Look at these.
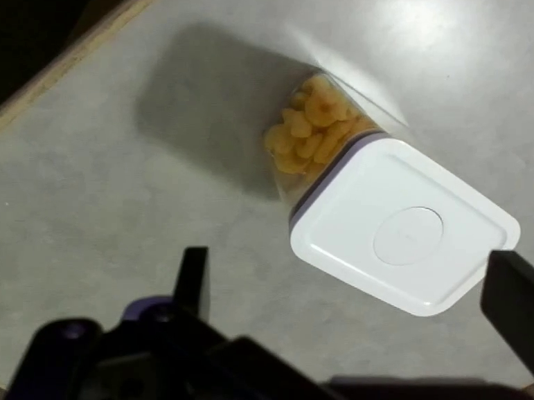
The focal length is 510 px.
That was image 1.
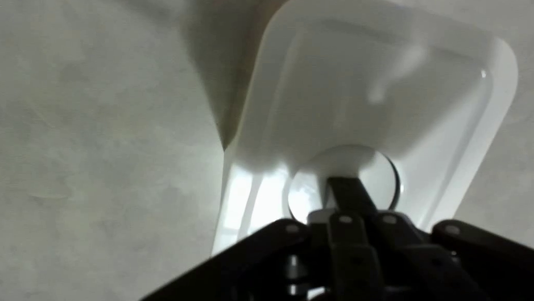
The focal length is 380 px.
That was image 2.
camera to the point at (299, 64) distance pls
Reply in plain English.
The point at (299, 64) is at a depth of 14.6cm.
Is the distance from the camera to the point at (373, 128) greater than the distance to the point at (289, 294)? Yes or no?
yes
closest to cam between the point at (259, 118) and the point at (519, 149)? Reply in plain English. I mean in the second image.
Between the point at (519, 149) and the point at (259, 118), the nearer to the camera turns out to be the point at (259, 118).
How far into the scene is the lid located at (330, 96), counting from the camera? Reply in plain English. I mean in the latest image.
The photo places the lid located at (330, 96) at a depth of 15.2cm.
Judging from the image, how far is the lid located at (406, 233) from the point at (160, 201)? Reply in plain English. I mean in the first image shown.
The real-world distance between the lid located at (406, 233) and the point at (160, 201) is approximately 24.8cm.
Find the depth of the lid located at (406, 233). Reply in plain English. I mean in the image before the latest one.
Looking through the camera, the lid located at (406, 233) is about 36.2cm away.
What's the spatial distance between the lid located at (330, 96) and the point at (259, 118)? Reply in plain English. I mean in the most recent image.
From the lid located at (330, 96) to the point at (259, 118) it is 3.0cm.
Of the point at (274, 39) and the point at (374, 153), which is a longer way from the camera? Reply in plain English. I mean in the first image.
From the camera's viewpoint, the farther of the point at (274, 39) and the point at (374, 153) is the point at (274, 39).
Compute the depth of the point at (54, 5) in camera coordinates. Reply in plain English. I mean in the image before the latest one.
By my estimate, the point at (54, 5) is 108.3cm from the camera.
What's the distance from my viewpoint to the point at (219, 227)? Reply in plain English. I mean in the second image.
The camera is separated from the point at (219, 227) by 17.2cm.
